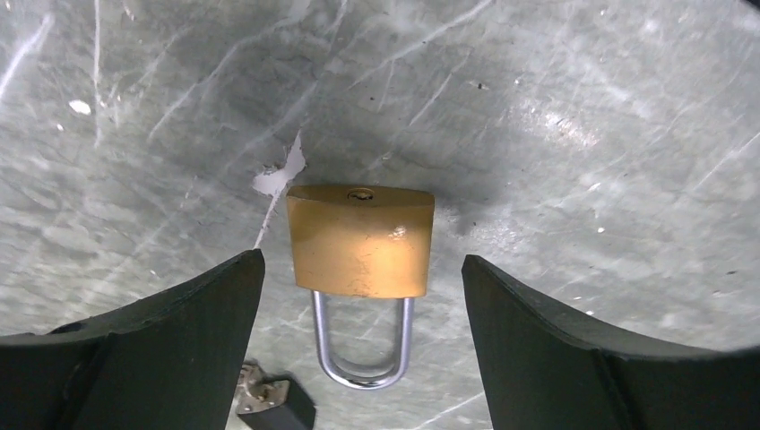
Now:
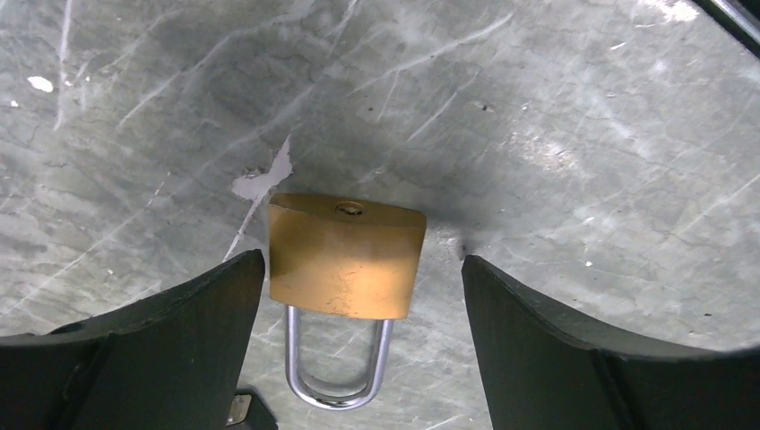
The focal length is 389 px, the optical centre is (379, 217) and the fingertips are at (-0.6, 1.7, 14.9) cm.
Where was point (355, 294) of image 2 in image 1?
[373, 275]
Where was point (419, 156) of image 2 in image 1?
[422, 139]
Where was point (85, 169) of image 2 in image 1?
[123, 180]
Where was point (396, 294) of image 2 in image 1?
[413, 272]
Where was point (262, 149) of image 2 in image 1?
[276, 146]
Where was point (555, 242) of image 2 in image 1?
[564, 211]
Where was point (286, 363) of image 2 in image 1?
[317, 347]
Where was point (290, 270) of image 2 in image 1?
[311, 256]
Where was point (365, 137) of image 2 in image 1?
[369, 126]
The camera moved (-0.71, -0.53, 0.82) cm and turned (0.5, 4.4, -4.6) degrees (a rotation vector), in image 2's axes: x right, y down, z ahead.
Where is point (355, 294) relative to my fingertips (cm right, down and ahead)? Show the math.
Match in image 1: (373, 275)
Lens distortion: small
With the camera's turn undone = (373, 275) rotated by (-0.5, -4.4, 4.6) degrees = (338, 277)
Parallax in x = 338 - 355 = -17 px
Pixels from centre = 338 - 379 = -41 px
Depth = (focal length × move right - pixels from centre × move ahead) / parallax = (389 × (-0.71) - (-41) × 0.82) / (-17) = (-276.19 - (-33.62)) / (-17) = -242.57 / (-17) = 14.3 cm
Right of the camera = (x - centre x) × depth / focal length = (355 - 379) × 14.3 / 389 = -0.9 cm
Down from the camera = (y - centre y) × depth / focal length = (294 - 217) × 14.3 / 389 = 2.8 cm
Offset = (right, down, depth) - fingertips = (-0.9, 2.8, 14.3) - (-0.6, 1.7, 14.9) = (-0.3, 1.1, -0.6) cm
Between the fingers? yes
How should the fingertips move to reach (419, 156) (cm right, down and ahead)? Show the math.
Match in image 1: (422, 139)
Lens distortion: small
With the camera's turn undone = (422, 139) rotated by (-0.5, -4.4, 4.6) degrees = (398, 145)
Parallax in x = 398 - 419 = -21 px
Pixels from centre = 398 - 379 = 19 px
Depth = (focal length × move right - pixels from centre × move ahead) / parallax = (389 × (-0.71) - 19 × 0.82) / (-21) = (-276.19 - 15.58) / (-21) = -291.77 / (-21) = 13.9 cm
Right of the camera = (x - centre x) × depth / focal length = (419 - 379) × 13.9 / 389 = 1.4 cm
Down from the camera = (y - centre y) × depth / focal length = (156 - 217) × 13.9 / 389 = -2.2 cm
Offset = (right, down, depth) - fingertips = (1.4, -2.2, 13.9) - (-0.6, 1.7, 14.9) = (2.0, -3.9, -1.0) cm
Between the fingers? no
